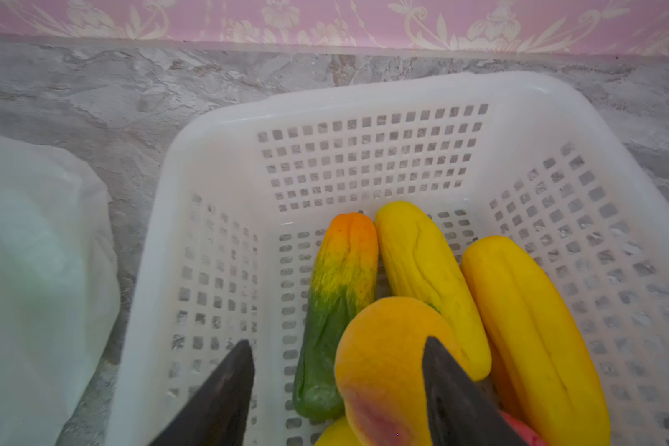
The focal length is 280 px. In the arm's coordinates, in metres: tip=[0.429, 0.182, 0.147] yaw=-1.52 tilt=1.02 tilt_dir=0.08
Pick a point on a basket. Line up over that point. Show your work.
Basket: at (366, 92)
Spot straight below the gripper: (336, 360)
Error right in the picture ~ 0.022 m
Error up in the picture ~ 0.148 m
Picture right, in the arm's axes = (cos(yaw), sin(yaw)) = (cos(-1.52), sin(-1.52)) = (0.051, -0.999)
Picture up, in the arm's axes = (-sin(yaw), cos(yaw)) = (0.999, 0.051)
Move = error right * picture right + error up * picture up = 0.022 * (0.051, -0.999) + 0.148 * (0.999, 0.051) = (0.149, -0.014) m
New position = tip + move = (0.429, 0.182) + (0.149, -0.014) = (0.578, 0.168) m
Distance to move = sqrt(0.149**2 + (-0.014)**2) = 0.150 m
Already lined up (within 0.02 m)? 0.150 >= 0.02, so no
